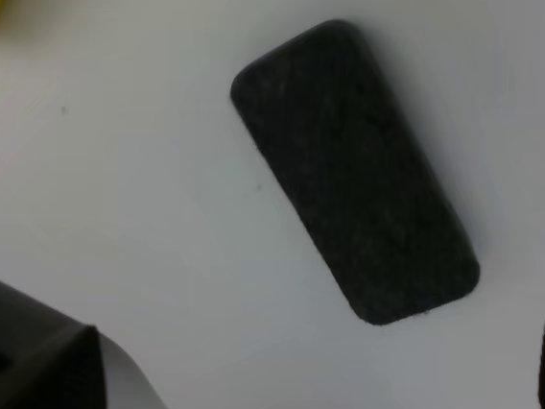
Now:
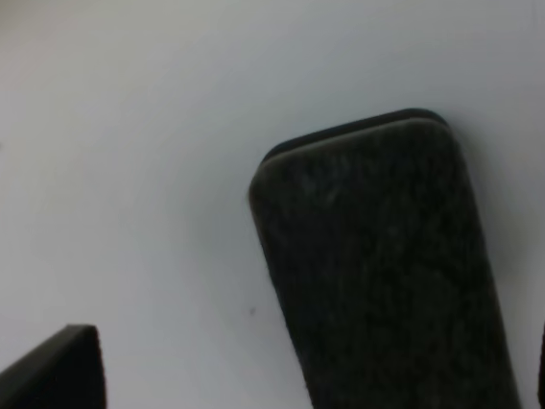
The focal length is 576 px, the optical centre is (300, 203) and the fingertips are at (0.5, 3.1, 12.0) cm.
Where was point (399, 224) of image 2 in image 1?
[329, 95]
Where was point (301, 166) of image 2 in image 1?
[258, 71]
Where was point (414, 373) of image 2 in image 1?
[367, 196]
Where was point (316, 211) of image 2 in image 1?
[275, 98]
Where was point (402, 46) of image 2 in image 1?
out of view
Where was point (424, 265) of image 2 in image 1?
[353, 119]
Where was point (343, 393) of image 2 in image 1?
[325, 220]
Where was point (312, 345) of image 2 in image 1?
[297, 190]
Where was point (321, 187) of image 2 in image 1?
[274, 82]
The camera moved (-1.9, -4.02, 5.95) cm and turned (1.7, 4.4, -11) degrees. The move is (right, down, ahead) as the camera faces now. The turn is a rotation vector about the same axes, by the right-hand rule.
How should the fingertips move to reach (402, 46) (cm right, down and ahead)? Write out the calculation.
Same point in image 1: out of view, so can't triangulate
Depth by eye ~ 13.8 cm
Right of the camera = (x - centre x) * depth / focal length = (402 - 300) * 13.8 / 576 = 2.4 cm
Down from the camera = (y - centre y) * depth / focal length = (46 - 203) * 13.8 / 576 = -3.8 cm
Offset = (right, down, depth) - fingertips = (2.4, -3.8, 13.8) - (0.5, 3.1, 12.0) = (1.9, -6.9, 1.8) cm
Between the fingers? no
